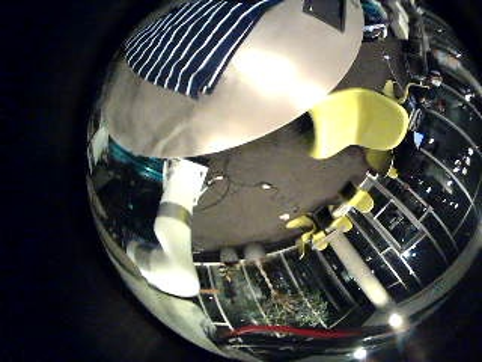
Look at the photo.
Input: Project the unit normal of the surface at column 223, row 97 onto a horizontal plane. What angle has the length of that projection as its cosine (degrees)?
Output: 90°
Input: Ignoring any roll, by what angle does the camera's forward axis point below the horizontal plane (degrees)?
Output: 48°
